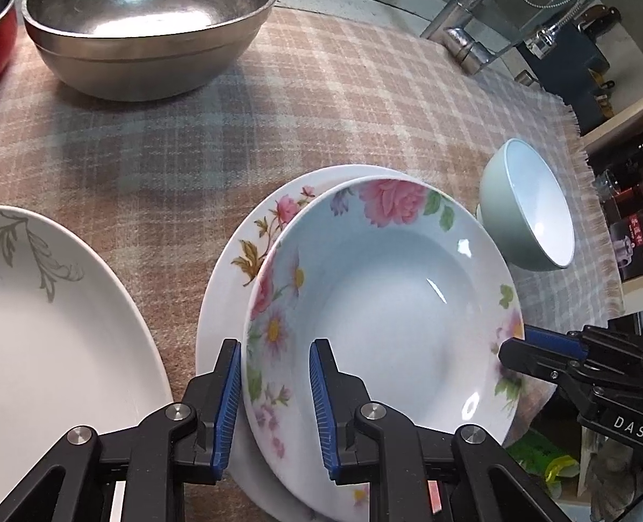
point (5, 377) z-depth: 9.3 cm
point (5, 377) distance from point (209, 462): 12.5 cm
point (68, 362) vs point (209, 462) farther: point (68, 362)
